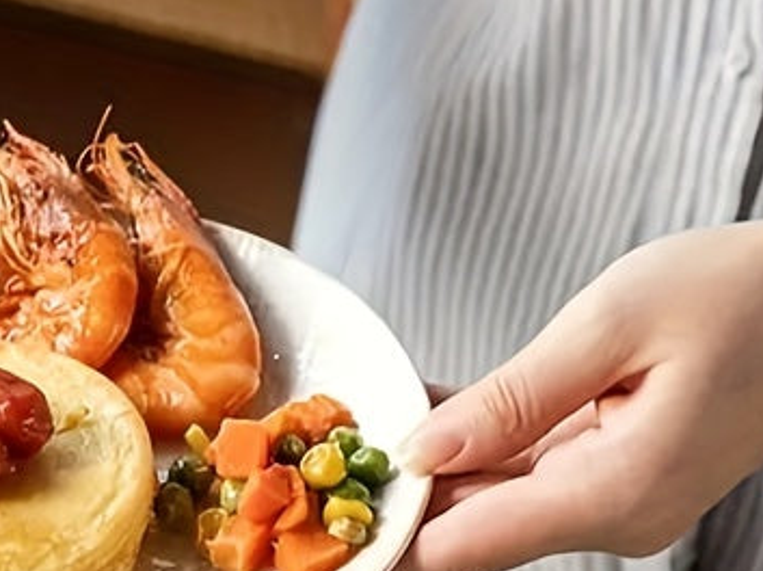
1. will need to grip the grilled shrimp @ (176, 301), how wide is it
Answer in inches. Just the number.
1.5
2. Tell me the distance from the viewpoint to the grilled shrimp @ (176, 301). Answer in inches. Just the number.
38.5
